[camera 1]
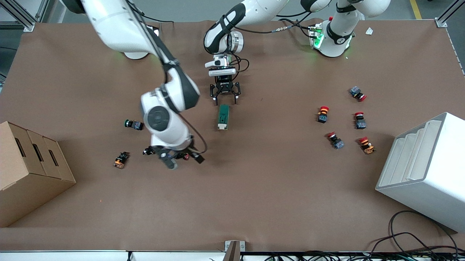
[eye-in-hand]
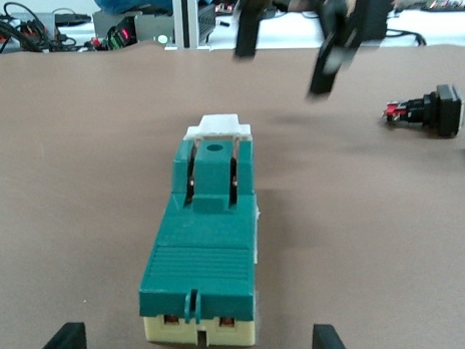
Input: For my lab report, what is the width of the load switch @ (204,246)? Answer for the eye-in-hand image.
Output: 4.4 cm
